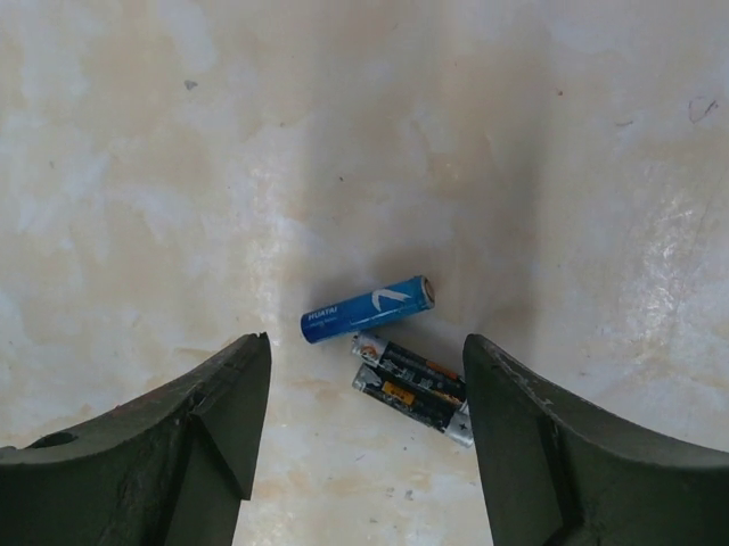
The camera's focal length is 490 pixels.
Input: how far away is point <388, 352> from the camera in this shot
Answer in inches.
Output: approximately 6.0 inches
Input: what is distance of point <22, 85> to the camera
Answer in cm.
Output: approximately 17.2 centimeters
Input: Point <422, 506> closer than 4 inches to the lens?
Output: nope
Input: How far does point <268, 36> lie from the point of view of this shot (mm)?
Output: approximately 145 millimeters
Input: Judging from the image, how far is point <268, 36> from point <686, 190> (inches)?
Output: approximately 4.9 inches
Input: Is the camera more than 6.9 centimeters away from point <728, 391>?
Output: yep
